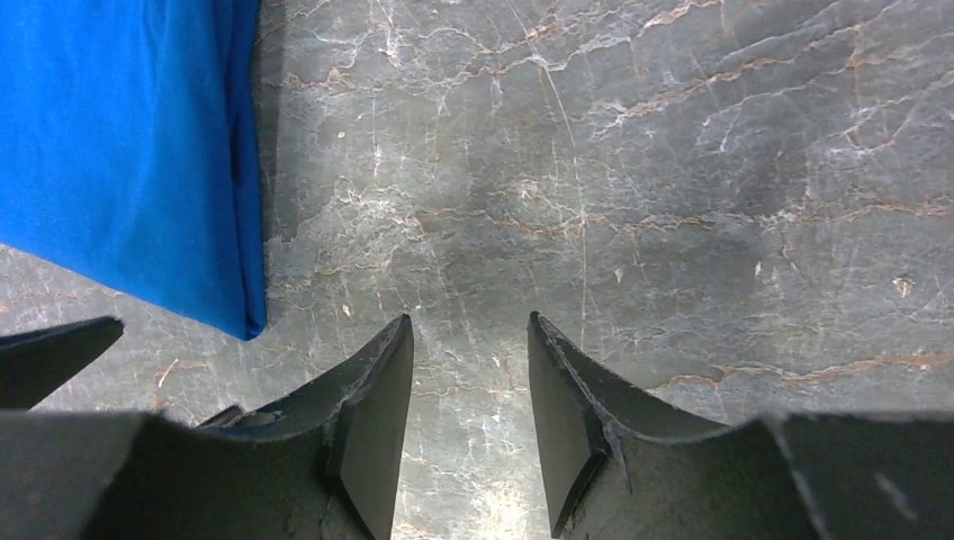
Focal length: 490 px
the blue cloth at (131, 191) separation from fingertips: 181 mm
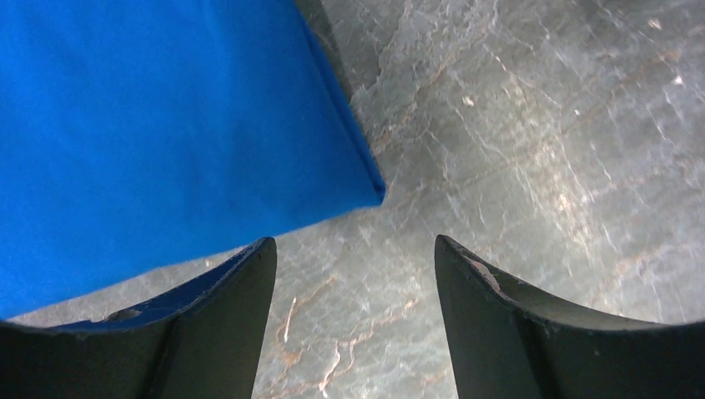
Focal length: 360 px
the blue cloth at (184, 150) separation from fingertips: 89 mm
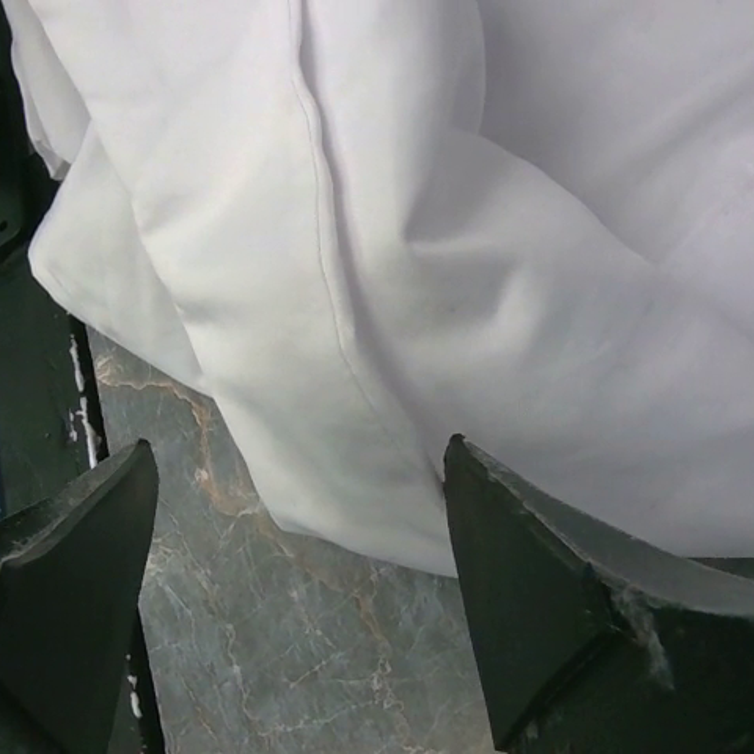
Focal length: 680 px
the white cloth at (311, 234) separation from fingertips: 48 mm
